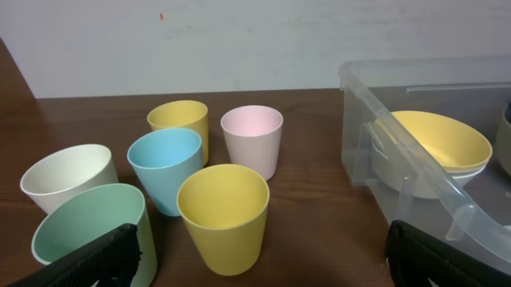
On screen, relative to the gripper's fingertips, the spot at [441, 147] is higher.
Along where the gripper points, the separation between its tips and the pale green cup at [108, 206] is 11.4 cm.
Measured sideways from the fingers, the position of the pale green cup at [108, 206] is 13.5 cm to the left.
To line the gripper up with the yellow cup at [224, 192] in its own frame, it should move 3.1 cm to the left and 8.2 cm down.
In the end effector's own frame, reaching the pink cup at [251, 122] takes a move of 0.8 cm to the left, 5.7 cm down and 25.9 cm forward.
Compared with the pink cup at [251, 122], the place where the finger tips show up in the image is lower.
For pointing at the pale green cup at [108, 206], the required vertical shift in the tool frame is down.
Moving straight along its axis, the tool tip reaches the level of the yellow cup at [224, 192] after 13.6 cm.
